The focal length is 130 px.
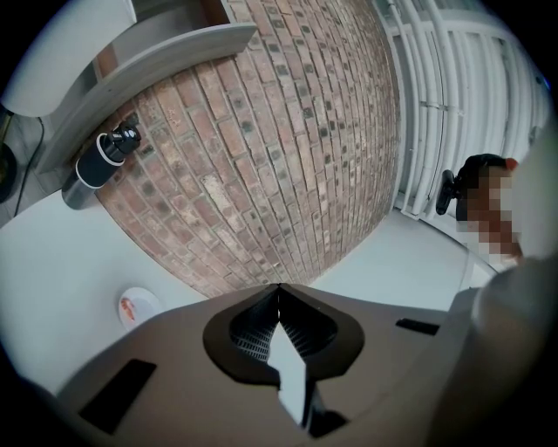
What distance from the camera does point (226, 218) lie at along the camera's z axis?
0.447 m

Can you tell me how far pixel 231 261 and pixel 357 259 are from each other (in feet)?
3.628

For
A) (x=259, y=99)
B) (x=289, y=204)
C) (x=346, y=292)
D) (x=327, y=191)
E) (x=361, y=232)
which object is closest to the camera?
(x=259, y=99)

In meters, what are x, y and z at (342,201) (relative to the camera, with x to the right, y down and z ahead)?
(0.373, -0.117, 0.713)

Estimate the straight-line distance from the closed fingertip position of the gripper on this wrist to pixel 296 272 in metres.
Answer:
0.801

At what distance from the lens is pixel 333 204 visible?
689 millimetres

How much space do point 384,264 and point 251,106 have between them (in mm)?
1453

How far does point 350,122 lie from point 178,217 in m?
0.808

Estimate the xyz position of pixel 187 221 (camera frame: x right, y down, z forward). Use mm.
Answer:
(-298, 0, 384)

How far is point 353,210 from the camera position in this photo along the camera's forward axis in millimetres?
828

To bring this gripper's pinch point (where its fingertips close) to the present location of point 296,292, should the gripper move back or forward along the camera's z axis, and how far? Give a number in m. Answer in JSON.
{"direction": "back", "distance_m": 0.025}

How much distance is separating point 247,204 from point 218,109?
12.29 inches

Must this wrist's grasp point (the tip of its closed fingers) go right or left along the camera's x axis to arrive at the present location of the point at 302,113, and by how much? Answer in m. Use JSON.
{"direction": "right", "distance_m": 0.081}

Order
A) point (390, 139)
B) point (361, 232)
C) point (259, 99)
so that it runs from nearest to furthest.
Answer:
point (259, 99), point (390, 139), point (361, 232)

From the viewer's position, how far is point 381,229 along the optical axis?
1217 mm

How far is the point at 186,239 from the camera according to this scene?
1.341 ft

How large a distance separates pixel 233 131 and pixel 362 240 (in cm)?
136.9

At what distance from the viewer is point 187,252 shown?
43.0 cm

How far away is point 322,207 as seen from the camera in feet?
2.147

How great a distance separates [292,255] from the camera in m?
0.725

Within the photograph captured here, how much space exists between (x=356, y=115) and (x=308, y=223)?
59.7 centimetres

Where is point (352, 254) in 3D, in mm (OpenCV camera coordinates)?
(710, 314, 1132)

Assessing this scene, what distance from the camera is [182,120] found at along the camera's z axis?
0.826 ft

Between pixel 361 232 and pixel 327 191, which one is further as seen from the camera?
pixel 361 232

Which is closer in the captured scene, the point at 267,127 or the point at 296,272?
the point at 267,127

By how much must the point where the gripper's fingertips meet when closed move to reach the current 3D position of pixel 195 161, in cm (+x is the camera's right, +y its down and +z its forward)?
(-24.1, -22.3, 21.2)

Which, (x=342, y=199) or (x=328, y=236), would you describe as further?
(x=328, y=236)
